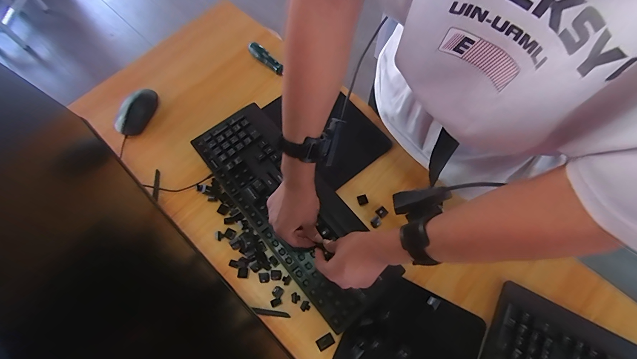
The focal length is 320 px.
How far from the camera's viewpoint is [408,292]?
517 millimetres

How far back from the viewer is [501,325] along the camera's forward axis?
486mm

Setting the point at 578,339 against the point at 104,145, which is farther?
the point at 104,145

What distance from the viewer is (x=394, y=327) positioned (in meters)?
0.50

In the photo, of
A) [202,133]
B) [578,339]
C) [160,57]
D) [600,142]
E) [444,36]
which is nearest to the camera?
[600,142]

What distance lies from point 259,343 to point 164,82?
562mm

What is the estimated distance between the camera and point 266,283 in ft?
1.75

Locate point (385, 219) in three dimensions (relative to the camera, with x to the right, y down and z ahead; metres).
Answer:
(0.120, 0.071, 0.567)

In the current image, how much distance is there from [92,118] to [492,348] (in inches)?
33.90

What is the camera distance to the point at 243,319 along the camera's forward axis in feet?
1.70

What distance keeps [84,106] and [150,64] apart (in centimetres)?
16.1

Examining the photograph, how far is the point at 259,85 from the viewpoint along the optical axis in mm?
690

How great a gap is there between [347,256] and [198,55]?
0.57m

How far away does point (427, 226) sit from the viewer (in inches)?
14.80

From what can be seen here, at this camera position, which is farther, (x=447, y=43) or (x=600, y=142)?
(x=447, y=43)

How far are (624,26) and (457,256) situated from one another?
0.24 m

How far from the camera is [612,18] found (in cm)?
18.2

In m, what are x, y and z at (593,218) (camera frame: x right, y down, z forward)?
(0.212, 0.030, 0.245)

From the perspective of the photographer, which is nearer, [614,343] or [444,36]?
[444,36]

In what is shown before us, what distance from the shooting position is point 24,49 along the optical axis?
159.6cm

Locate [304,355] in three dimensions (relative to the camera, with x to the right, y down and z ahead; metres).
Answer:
(-0.022, 0.275, 0.498)

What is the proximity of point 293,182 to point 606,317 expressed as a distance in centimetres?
54.6

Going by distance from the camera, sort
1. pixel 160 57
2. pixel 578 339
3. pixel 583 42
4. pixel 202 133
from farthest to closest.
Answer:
pixel 160 57
pixel 202 133
pixel 578 339
pixel 583 42
